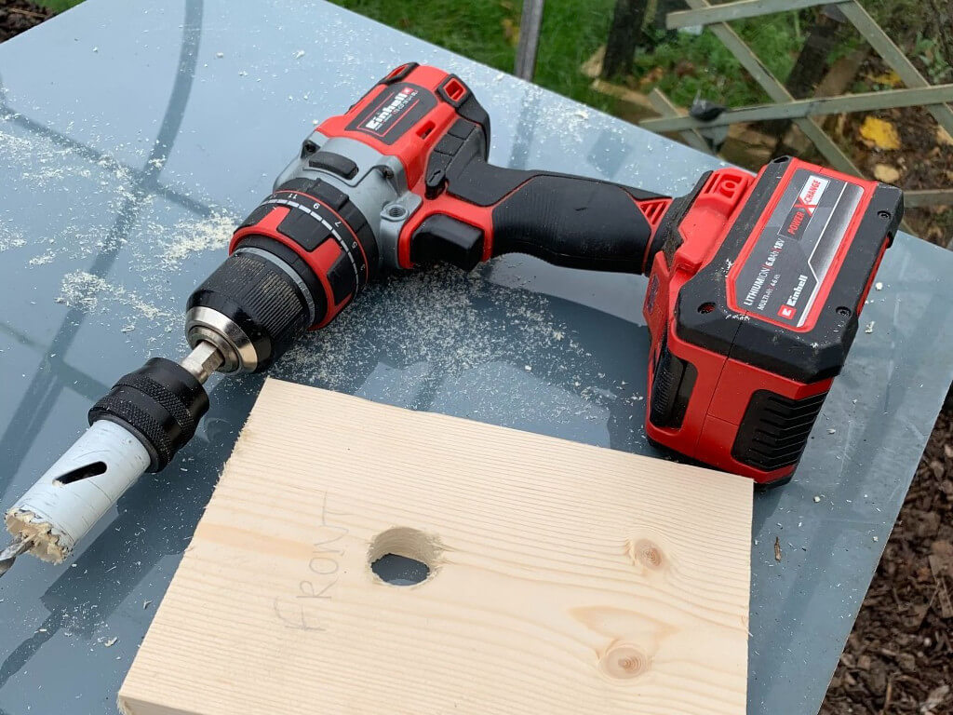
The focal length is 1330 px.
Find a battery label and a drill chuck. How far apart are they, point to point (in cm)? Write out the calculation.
Battery label: at (797, 247), depth ≈ 49.5 cm
Drill chuck: at (251, 308), depth ≈ 50.2 cm
Gap across the image ≈ 20.6 cm
Depth gap = 50.2 − 49.5 = 0.7 cm
Total distance = √(gap across the image² + depth gap²) = √(20.6² + 0.7²) = 20.6 cm
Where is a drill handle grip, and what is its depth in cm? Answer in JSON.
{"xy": [549, 213], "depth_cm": 55.1}
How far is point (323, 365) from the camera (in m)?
0.54
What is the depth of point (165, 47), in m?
0.66
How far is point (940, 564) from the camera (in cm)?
73.8
